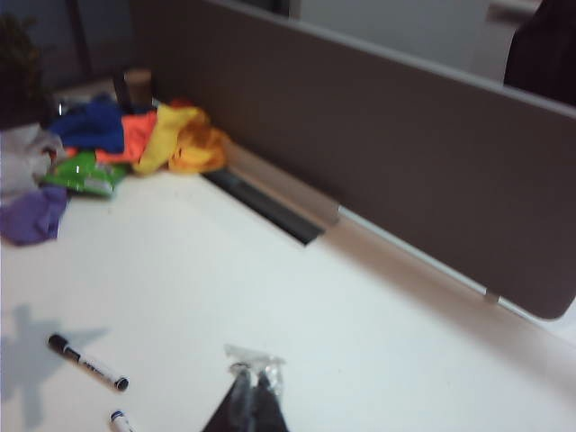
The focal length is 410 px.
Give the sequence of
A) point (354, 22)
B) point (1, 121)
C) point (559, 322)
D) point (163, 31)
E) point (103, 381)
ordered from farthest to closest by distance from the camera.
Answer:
point (354, 22) → point (163, 31) → point (1, 121) → point (559, 322) → point (103, 381)

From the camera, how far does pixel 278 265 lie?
2.515 feet

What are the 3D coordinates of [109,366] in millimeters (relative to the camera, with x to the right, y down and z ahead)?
(-261, 216, 583)

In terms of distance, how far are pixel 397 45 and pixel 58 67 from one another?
7.020 ft

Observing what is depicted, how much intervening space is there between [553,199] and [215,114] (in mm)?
764

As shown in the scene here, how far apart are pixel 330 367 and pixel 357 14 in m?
2.049

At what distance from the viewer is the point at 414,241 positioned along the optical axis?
0.786 meters

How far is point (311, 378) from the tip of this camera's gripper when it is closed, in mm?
535

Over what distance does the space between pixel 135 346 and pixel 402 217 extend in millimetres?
511

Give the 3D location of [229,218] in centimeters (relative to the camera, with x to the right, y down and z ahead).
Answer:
(-13.6, 0.8, 87.0)

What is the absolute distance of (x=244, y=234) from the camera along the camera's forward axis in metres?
0.831

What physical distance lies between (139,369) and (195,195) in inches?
16.99

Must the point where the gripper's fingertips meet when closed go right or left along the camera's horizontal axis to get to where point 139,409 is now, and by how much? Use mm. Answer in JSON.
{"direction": "left", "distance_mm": 192}

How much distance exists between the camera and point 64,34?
8.671ft

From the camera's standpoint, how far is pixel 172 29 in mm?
1002

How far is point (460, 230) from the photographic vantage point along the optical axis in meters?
0.708

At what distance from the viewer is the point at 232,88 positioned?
94.7cm

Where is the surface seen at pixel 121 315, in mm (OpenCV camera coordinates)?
(-272, 160, 655)

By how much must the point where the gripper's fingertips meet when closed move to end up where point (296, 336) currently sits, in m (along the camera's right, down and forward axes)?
(0.014, 0.155, 0.551)

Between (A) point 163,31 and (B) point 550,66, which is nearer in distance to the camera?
(A) point 163,31

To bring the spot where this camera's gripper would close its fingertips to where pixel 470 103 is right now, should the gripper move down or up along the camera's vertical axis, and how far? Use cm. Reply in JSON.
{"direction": "up", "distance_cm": 20.0}

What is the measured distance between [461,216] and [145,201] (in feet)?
2.099

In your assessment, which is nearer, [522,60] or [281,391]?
[281,391]

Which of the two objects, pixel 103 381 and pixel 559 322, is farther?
pixel 559 322

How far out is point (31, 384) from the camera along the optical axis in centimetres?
55.3

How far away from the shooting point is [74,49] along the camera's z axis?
2.712 m

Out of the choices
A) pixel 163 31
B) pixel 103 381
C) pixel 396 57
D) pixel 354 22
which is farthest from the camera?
pixel 354 22
